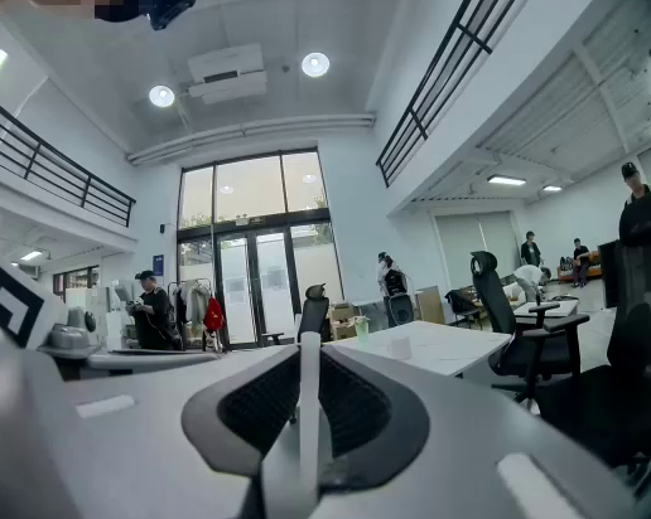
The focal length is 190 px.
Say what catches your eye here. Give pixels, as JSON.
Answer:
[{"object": "thin white straw", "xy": [308, 368]}]

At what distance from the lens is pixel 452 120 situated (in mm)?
1679

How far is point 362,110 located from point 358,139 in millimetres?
696

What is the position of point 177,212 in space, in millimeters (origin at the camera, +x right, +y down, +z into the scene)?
(-3452, -1097, 3631)

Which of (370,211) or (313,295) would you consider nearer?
(313,295)

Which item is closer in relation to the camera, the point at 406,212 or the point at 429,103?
the point at 429,103

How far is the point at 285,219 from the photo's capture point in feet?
12.748

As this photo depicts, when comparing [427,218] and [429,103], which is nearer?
[429,103]

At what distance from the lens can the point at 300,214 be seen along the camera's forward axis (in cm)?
394.9

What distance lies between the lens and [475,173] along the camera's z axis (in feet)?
8.999

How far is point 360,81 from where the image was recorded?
10.548 ft

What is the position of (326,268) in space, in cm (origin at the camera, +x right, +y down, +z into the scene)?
(1.5, 19.5, 390.1)

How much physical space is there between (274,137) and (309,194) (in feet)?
5.226

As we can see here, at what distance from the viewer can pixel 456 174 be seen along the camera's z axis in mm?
2788

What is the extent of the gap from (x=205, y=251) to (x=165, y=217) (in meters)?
1.250

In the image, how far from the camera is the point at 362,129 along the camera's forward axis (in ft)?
13.428

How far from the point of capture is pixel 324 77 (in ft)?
10.638

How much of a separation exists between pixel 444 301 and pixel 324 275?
2570 mm
